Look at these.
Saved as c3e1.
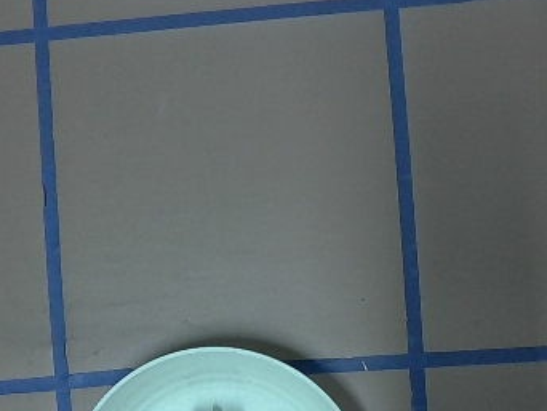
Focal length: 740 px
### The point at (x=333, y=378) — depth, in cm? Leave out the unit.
49.2

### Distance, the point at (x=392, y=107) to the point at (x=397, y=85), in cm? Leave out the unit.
1.6

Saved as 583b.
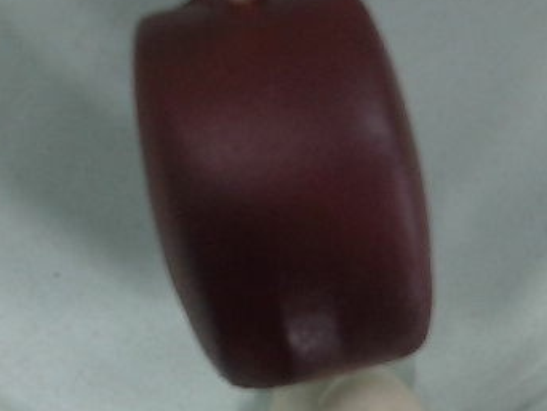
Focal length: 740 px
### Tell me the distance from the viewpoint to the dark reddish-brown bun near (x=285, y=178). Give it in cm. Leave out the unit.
9.0

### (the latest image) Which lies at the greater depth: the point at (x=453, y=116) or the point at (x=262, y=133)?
point at (x=453, y=116)

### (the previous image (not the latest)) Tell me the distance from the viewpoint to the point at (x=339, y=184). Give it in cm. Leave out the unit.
50.3

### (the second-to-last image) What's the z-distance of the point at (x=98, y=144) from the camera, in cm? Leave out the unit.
52.5

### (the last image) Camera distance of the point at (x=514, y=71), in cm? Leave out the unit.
13.2

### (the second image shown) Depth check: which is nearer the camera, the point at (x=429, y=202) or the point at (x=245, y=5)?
point at (x=245, y=5)

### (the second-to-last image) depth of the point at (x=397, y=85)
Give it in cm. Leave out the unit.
50.5

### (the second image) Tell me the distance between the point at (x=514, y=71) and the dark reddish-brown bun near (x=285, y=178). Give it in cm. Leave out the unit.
6.2

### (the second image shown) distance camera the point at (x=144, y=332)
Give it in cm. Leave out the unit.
15.1

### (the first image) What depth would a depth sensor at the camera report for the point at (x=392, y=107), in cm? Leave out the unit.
50.4

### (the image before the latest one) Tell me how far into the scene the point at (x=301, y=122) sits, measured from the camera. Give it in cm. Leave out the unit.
51.0

